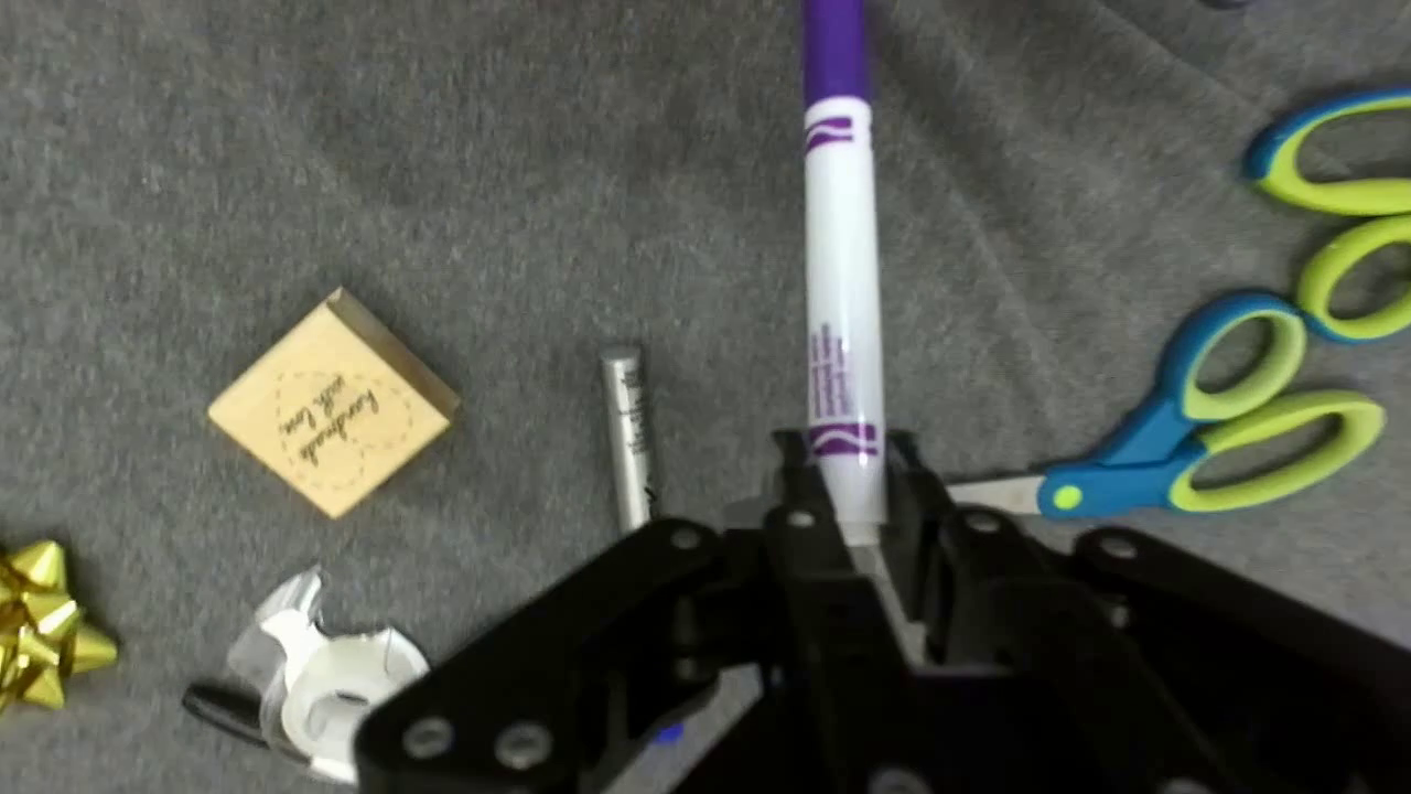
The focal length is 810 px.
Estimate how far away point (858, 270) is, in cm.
16.5
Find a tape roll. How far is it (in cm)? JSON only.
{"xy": [342, 694], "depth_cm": 29.7}
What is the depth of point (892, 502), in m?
0.152
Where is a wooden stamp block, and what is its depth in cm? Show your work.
Pixel: (330, 408)
Opposite edges: (273, 472), (402, 343)
Span in pixels = sqrt((402 - 273)**2 + (472 - 343)**2) = 182 px
Physical span ~ 5.6 cm
Distance from the camera = focal length * physical span / span in pixels = 810 * 5.6 / 182 = 24.9 cm
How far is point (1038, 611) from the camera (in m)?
0.098
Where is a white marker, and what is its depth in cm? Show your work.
Pixel: (843, 255)
Opposite edges: (806, 275), (877, 274)
Span in pixels = sqrt((877 - 806)**2 + (275 - 274)**2) = 71 px
Physical span ~ 1.5 cm
Distance from the camera = focal length * physical span / span in pixels = 810 * 1.5 / 71 = 17.1 cm
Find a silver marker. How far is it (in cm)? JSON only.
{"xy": [627, 437], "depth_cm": 27.4}
